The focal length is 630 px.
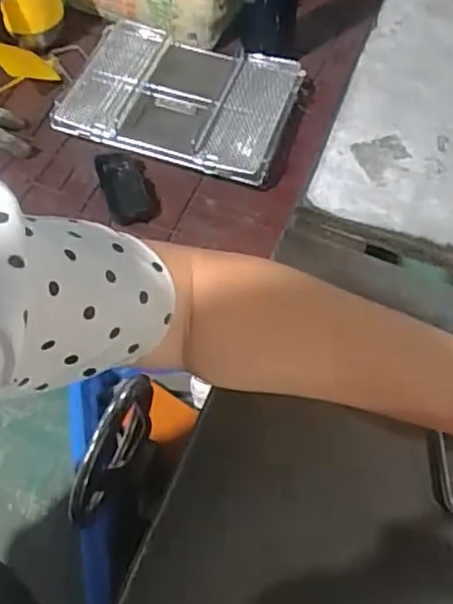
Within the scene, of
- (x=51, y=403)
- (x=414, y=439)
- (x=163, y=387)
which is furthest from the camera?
(x=51, y=403)

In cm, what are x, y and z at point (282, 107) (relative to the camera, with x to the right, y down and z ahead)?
(7.6, -27.3, 88.0)

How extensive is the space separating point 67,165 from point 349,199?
0.494 metres

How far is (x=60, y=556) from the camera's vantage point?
44.59 inches

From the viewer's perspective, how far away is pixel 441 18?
67.0cm

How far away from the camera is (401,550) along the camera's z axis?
38.1 centimetres

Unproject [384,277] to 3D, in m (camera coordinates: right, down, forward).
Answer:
(0.122, -0.020, 0.503)

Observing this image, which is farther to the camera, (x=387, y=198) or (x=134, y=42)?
(x=134, y=42)

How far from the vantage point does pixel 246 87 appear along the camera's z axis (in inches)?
36.06

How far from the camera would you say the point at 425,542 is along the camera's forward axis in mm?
385

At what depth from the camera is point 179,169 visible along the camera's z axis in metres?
0.851

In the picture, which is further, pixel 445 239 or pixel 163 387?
pixel 163 387

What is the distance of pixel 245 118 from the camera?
0.884 metres

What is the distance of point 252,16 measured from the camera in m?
1.037

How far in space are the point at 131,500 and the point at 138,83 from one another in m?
0.612

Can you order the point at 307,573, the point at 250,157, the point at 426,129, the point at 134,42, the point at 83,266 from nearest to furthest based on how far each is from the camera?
the point at 83,266
the point at 307,573
the point at 426,129
the point at 250,157
the point at 134,42

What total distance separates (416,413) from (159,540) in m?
0.163

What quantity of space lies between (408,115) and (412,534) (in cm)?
36.8

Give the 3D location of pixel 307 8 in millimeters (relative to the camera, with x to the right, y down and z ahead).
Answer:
(142, -526, 1125)

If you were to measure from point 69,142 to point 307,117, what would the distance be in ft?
1.176

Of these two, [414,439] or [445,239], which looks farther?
[445,239]

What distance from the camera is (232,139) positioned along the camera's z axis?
869 millimetres

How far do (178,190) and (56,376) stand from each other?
537 millimetres
